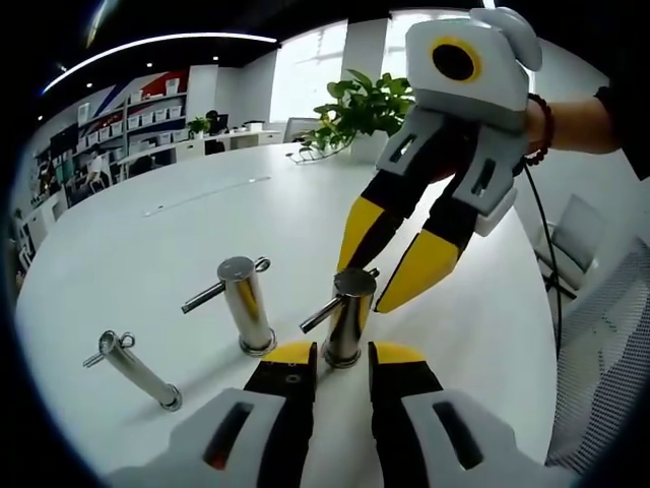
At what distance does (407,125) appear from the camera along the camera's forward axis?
4.79 inches

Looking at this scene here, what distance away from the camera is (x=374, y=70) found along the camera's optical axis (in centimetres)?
199.5

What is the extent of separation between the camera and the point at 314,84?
276.9 centimetres

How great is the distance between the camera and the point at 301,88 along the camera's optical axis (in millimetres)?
2962

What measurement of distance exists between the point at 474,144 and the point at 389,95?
69.2 cm

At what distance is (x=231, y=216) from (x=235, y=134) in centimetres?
325.5

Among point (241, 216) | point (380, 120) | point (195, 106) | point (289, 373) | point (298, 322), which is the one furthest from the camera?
point (195, 106)

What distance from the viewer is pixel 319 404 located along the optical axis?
99mm

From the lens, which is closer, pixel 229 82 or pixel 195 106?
pixel 195 106

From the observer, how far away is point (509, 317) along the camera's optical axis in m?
0.16

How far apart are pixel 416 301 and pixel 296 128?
7.056 ft

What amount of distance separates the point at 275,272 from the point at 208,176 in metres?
0.45

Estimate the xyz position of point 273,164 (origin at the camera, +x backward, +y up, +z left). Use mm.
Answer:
(-599, 253, 195)

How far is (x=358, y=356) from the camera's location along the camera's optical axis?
0.411 ft

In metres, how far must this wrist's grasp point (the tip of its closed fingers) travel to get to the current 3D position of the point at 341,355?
0.006

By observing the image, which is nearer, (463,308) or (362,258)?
(362,258)

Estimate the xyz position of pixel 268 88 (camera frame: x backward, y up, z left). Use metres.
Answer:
(-3.431, 3.318, 1.450)

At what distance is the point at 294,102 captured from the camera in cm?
317.2

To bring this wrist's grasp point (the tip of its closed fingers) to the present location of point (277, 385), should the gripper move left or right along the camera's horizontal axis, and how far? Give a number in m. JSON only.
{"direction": "left", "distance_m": 0.026}

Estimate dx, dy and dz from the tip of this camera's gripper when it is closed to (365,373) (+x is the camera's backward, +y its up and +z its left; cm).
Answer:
(-0.3, -2.2, -1.4)

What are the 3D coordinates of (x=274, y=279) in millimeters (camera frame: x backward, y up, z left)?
(-186, -28, 57)

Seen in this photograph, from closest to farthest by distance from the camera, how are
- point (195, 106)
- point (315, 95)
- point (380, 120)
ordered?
point (380, 120) → point (315, 95) → point (195, 106)

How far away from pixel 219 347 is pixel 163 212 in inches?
11.88

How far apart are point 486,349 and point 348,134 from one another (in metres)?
0.68

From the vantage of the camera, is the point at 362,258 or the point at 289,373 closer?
the point at 289,373

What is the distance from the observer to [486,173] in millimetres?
91

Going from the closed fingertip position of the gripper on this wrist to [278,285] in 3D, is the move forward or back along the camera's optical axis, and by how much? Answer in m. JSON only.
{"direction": "forward", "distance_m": 0.065}
